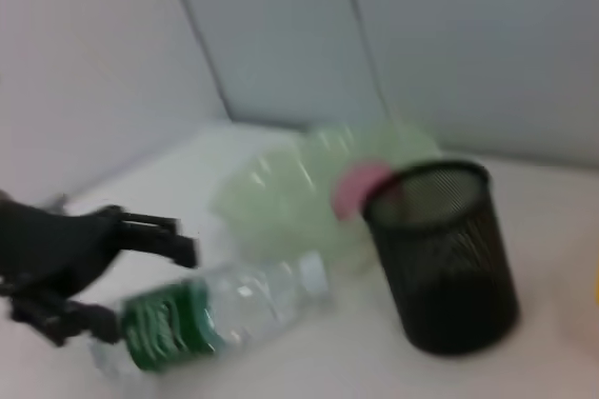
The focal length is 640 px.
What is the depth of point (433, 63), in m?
0.631
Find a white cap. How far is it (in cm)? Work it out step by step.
Location: (313, 271)
Edge pixels: (309, 252), (317, 297)
Apparent span = √((317 - 309)² + (297 - 252)²) = 46 px
Physical span ≈ 3.4 cm
Depth = focal length · physical span / apparent span = 640 · 3.4 / 46 = 47.3 cm
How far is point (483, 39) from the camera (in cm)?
56.8
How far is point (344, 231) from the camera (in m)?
0.518
